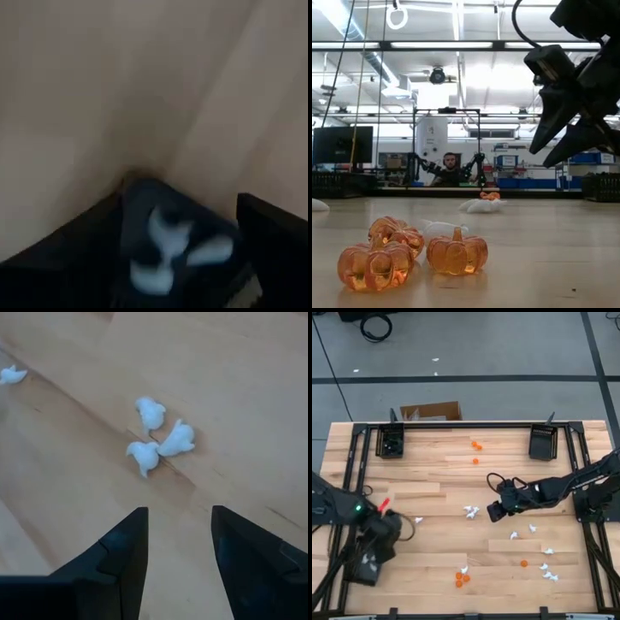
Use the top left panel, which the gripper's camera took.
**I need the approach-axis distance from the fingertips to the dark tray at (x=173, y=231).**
About 44mm along the axis.

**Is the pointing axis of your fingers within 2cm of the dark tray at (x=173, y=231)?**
no

